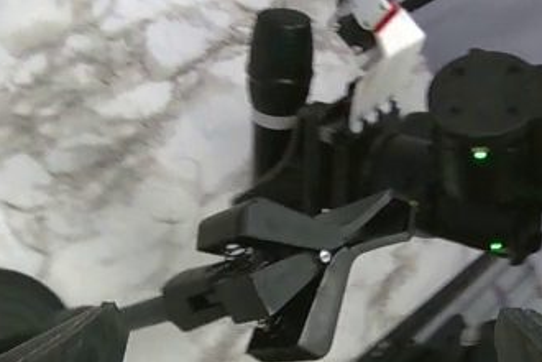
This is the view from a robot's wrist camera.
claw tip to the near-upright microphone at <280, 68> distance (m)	0.290
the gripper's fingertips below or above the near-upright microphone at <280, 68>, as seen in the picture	below
